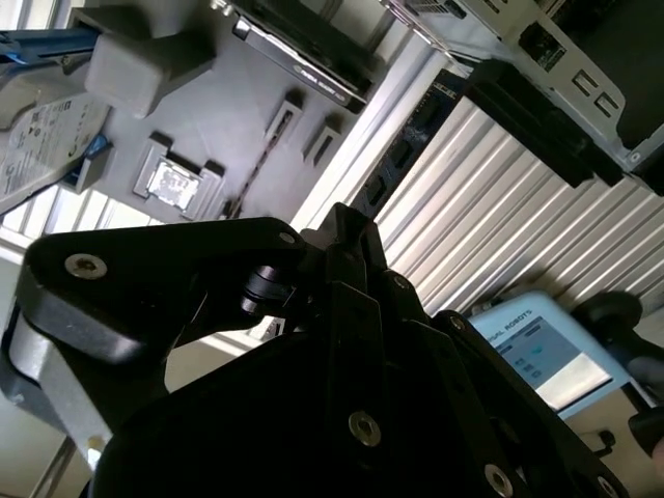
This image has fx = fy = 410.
depth of the surface at x=371, y=164
Answer in centimeters.
Answer:
~36 cm
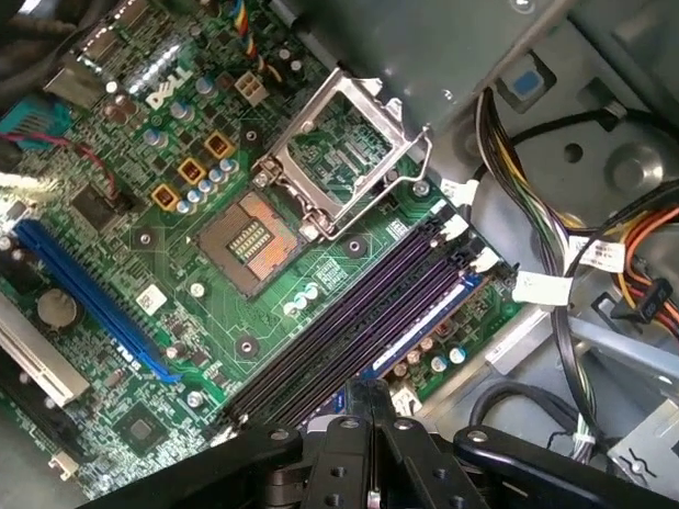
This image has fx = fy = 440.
depth of the surface at x=302, y=179
Answer in centimeters.
Answer:
~21 cm
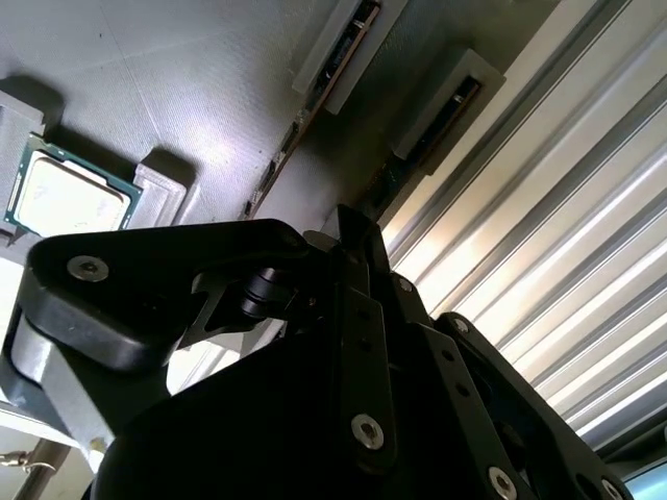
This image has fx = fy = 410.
depth of the surface at x=473, y=347
Answer in centimeters.
Answer:
~11 cm
